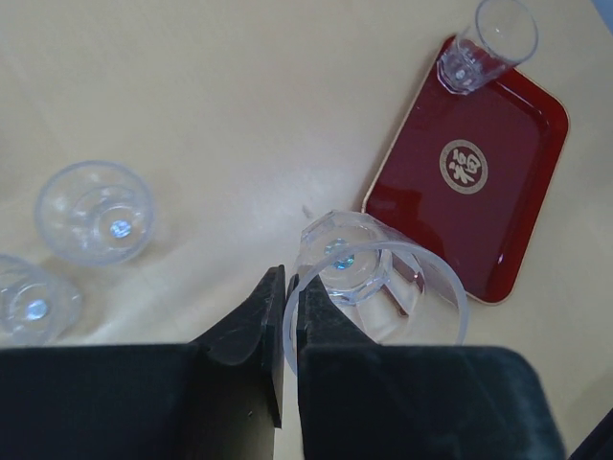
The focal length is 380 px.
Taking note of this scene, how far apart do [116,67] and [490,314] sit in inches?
15.62

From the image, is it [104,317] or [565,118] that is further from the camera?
[565,118]

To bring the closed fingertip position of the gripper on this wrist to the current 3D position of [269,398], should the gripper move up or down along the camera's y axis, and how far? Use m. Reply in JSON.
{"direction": "down", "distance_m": 0.018}

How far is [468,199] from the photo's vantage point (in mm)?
366

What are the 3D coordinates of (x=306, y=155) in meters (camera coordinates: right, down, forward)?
(-0.002, -0.070, 0.331)

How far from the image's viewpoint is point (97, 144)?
0.946ft

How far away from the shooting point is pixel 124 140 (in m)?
0.29

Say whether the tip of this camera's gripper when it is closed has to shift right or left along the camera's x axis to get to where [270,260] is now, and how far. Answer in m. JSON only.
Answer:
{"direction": "left", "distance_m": 0.026}

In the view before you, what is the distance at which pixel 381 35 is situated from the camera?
0.37 metres

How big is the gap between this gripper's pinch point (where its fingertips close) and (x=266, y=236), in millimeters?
167

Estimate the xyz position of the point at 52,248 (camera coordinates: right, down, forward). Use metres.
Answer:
(-0.188, 0.010, 0.271)

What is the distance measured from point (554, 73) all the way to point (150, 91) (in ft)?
1.41

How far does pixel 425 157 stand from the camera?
36.0cm

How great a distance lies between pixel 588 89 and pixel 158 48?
18.47 inches

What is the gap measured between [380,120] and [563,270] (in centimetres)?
24.9

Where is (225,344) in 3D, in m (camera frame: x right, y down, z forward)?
(-0.017, 0.022, 0.076)

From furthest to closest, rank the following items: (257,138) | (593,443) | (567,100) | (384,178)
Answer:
(567,100)
(593,443)
(384,178)
(257,138)

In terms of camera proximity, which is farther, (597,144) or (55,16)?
(597,144)

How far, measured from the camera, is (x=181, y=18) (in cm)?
31.9

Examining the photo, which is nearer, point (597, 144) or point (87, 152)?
point (87, 152)

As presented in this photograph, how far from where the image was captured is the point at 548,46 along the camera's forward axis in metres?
0.43

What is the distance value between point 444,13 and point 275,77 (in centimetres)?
20.6

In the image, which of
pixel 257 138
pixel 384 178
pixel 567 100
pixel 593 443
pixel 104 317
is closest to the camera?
pixel 104 317

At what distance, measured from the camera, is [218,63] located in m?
0.32

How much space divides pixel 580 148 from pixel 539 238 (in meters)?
0.13

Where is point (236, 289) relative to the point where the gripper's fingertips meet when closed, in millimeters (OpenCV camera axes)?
(-53, 28, 151)

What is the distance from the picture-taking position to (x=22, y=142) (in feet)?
0.90
